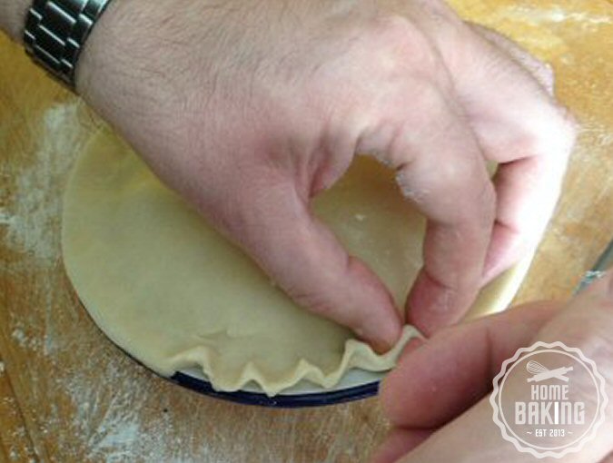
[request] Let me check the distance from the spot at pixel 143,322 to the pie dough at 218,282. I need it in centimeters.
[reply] Around 4 cm.
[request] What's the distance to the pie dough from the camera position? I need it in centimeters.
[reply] Approximately 58 cm.
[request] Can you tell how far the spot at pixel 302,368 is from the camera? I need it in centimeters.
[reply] 56 cm, roughly.
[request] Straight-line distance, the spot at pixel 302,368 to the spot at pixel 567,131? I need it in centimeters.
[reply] I'd say 15 cm.
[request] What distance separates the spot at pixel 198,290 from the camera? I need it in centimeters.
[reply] Somewhere near 58 cm.
